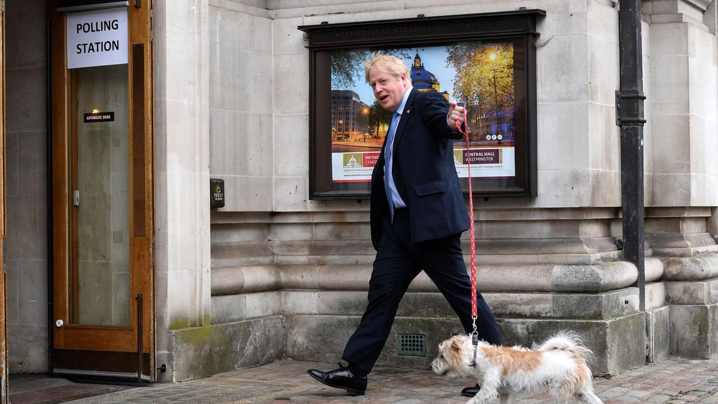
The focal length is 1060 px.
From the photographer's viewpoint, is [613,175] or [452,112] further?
[613,175]

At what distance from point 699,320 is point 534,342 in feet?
6.24

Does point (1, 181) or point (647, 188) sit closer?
point (1, 181)

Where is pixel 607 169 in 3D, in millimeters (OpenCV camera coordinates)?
(1910, -249, 8164)

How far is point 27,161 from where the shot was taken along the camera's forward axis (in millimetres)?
7895

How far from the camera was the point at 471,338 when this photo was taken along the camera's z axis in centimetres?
579

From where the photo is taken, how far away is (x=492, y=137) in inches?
319

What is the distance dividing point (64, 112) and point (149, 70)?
80 cm

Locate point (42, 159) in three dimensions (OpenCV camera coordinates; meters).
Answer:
(-2.35, -0.31, 7.85)

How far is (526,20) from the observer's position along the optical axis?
7.95 meters

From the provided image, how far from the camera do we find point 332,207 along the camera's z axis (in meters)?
8.53

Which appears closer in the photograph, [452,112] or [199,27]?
[452,112]

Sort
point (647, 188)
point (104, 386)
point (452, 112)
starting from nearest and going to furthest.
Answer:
point (452, 112), point (104, 386), point (647, 188)

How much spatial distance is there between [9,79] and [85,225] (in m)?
1.28

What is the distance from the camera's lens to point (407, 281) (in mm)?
6918

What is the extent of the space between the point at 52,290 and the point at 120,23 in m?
2.01

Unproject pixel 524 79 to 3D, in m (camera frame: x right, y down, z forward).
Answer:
(1.25, -0.92, 8.00)

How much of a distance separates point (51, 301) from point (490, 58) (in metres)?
3.74

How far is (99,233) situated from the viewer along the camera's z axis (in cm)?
770

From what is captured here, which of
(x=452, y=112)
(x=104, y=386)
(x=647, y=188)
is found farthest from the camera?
(x=647, y=188)

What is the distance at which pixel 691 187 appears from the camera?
29.3ft

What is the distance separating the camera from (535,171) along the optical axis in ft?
26.2

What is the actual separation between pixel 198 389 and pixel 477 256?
2.41 metres
